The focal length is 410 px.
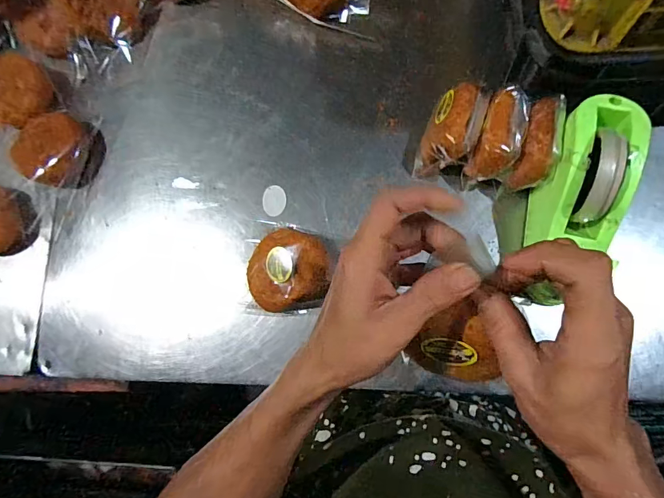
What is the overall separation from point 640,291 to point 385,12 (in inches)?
18.58

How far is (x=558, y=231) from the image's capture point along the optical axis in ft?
1.28

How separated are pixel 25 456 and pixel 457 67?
2.718ft

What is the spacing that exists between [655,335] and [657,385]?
0.06m

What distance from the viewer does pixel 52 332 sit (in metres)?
0.54

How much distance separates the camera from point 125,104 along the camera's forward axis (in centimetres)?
58.3

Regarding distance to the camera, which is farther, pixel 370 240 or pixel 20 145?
pixel 20 145

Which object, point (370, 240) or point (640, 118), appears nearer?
point (370, 240)

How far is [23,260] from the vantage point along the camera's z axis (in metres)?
0.56

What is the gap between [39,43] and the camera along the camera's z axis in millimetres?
583

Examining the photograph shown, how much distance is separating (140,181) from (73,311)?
187mm

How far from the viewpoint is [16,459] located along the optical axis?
62.4cm

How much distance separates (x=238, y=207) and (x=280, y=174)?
6.6 cm

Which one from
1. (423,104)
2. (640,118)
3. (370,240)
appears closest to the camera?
(370,240)

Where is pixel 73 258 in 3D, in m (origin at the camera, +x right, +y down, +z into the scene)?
(-0.334, 0.013, 0.556)

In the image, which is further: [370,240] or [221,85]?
[221,85]

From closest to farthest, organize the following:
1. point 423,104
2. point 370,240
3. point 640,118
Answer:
point 370,240 < point 640,118 < point 423,104

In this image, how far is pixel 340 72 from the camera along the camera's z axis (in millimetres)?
551

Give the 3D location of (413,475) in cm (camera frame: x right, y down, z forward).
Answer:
(6.6, 18.1, 31.5)

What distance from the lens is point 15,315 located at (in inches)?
21.74

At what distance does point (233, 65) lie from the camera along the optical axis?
22.16 inches

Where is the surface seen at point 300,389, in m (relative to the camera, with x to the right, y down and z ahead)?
(-0.019, 0.087, 0.252)

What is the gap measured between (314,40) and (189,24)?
17.9 centimetres
